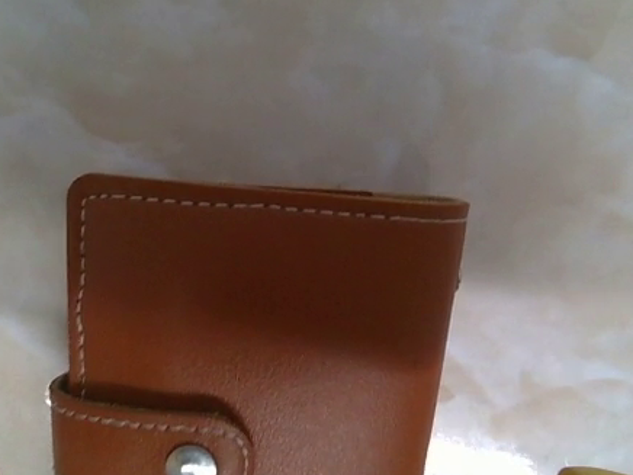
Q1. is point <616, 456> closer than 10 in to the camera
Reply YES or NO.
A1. YES.

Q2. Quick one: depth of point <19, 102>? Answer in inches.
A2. About 4.3 in from the camera.

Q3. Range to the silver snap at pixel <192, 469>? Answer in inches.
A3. That's 4.0 in.

